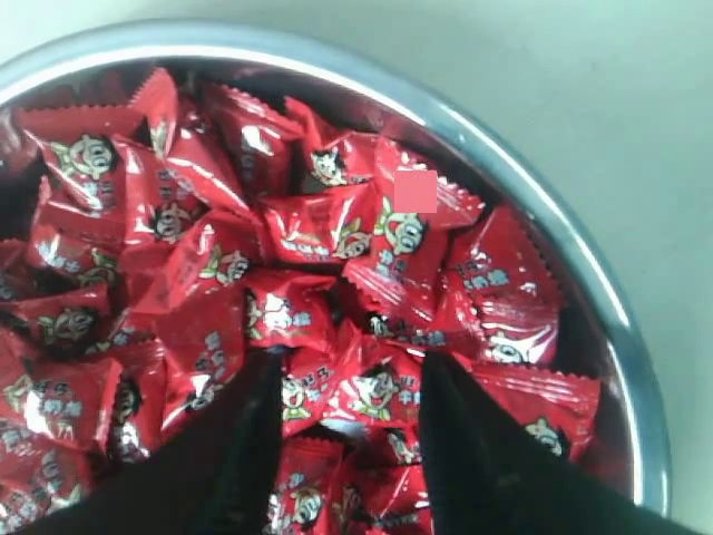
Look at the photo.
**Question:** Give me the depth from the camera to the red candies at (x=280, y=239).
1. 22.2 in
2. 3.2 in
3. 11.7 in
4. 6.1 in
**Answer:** 4

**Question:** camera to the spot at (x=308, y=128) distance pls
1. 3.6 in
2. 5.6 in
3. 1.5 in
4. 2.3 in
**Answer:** 2

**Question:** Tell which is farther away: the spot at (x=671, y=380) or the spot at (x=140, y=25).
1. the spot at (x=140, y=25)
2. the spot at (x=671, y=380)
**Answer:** 2

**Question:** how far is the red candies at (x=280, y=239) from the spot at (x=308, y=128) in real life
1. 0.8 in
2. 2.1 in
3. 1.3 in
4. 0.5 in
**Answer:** 3

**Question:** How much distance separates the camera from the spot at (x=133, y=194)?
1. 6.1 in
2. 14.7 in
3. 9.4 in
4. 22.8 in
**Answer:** 1

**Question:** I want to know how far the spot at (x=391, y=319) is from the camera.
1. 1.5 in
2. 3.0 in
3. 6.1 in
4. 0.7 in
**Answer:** 3

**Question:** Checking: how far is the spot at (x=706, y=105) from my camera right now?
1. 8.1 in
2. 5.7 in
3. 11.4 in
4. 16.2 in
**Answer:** 2

